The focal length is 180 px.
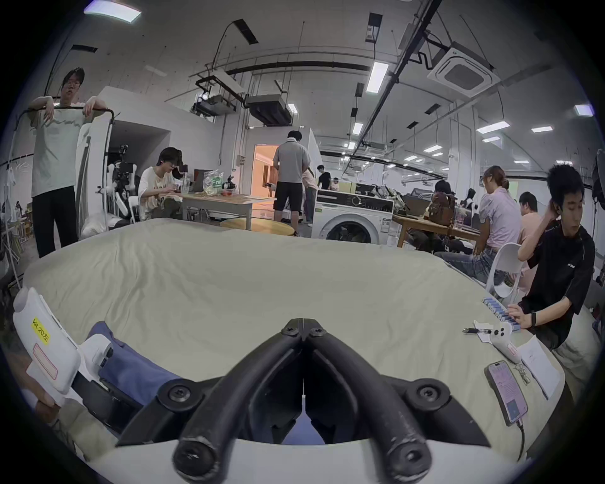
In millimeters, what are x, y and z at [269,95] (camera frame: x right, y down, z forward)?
(-925, -4118, 3892)

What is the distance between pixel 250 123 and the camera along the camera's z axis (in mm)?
5537

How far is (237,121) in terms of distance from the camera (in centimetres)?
492.8

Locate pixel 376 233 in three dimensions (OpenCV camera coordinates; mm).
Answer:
(544, -69, 1253)

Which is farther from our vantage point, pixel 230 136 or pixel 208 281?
pixel 230 136

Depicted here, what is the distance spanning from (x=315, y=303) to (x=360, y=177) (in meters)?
7.87

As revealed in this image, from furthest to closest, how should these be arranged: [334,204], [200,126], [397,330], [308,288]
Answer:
[200,126], [334,204], [308,288], [397,330]

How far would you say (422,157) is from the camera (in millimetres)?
6376

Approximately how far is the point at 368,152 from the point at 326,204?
7.53 metres

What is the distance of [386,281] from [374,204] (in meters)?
0.80

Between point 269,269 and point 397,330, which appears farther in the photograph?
point 269,269

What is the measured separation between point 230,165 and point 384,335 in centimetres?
633.7

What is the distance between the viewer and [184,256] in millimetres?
550

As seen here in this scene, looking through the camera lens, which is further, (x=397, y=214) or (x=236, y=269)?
(x=397, y=214)

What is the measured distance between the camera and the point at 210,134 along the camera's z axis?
4758 mm

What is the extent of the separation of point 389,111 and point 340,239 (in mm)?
8000

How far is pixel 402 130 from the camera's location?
21.203 ft

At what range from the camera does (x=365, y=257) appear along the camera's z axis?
0.78 metres

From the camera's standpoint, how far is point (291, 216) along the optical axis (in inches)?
106.39

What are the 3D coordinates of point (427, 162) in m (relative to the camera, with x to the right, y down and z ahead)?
(5.711, -3.629, 6.351)

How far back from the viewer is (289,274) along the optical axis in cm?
53.7

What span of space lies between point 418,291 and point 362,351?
0.34m

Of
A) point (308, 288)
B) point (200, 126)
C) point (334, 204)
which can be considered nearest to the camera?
point (308, 288)
